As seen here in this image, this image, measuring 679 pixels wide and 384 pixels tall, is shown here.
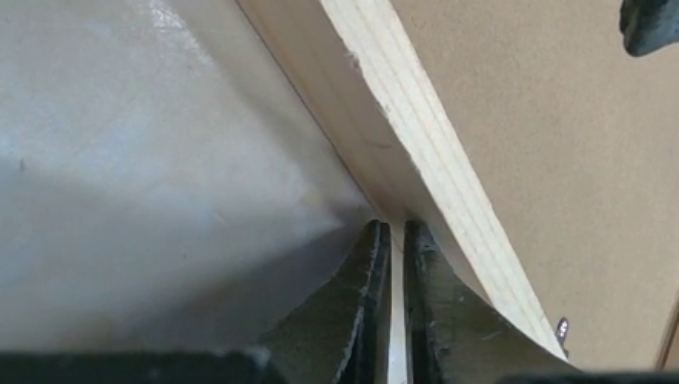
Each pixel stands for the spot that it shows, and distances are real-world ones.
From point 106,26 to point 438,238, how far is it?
7.9cm

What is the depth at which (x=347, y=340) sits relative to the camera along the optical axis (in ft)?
0.288

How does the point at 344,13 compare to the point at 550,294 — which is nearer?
the point at 344,13

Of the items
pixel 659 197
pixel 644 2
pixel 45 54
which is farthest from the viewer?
pixel 659 197

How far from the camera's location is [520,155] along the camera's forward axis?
185 millimetres

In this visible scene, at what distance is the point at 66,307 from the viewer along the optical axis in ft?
0.345

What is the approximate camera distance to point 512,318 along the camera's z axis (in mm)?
167

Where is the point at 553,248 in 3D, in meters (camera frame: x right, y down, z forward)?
(0.068, 0.018, 0.207)

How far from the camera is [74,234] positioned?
0.104m

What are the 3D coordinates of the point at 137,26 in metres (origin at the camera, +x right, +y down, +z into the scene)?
(-0.032, -0.026, 0.106)

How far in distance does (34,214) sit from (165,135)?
2.3 cm

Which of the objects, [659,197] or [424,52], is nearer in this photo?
[424,52]

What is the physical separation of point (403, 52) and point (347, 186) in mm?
36

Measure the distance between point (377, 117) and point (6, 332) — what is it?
0.223ft

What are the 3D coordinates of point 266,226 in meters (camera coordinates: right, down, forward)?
(-0.014, 0.007, 0.131)

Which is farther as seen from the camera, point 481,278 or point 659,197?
point 659,197

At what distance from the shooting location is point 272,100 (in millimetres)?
128

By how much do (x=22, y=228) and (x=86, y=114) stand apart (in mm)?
19

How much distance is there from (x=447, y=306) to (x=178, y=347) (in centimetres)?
5.1

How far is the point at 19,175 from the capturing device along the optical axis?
0.097 meters

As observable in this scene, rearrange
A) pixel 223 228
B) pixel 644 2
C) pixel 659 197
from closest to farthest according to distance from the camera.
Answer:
pixel 644 2, pixel 223 228, pixel 659 197

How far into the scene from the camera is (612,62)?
224mm

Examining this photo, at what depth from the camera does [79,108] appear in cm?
10.2
